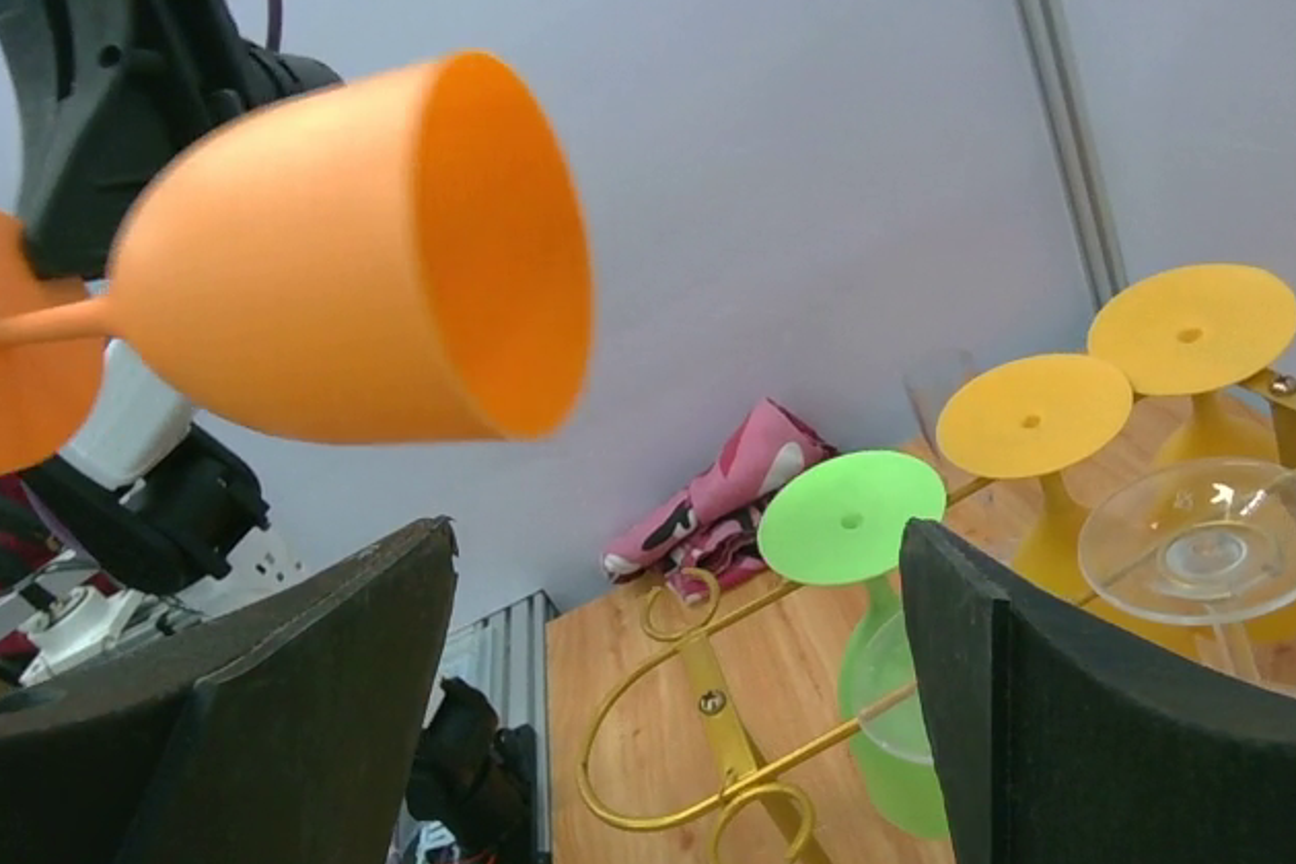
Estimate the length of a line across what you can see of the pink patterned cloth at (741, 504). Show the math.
Real span ≈ 21.5 cm
Endpoints: (667, 575), (815, 435)
Apparent span = √((815 − 667)² + (575 − 435)²) = 204 px
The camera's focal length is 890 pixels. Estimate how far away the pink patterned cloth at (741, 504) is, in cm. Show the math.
Distance = focal length × real span / apparent span = 890 × 21.5 / 204 = 93.8 cm
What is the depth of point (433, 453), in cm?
92.8
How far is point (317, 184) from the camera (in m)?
0.164
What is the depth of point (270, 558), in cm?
60.9
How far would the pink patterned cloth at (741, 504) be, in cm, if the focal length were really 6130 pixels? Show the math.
Distance = focal length × real span / apparent span = 6130 × 21.5 / 204 = 646.1 cm
